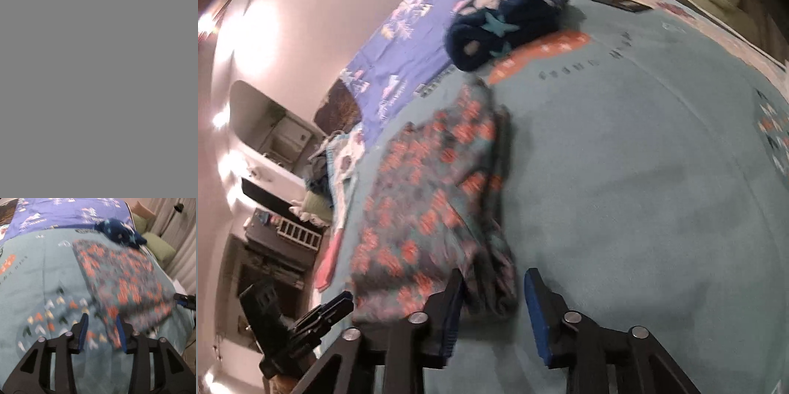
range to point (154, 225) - 92.9 cm
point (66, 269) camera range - 19.9 cm
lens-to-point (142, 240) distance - 35.7 cm
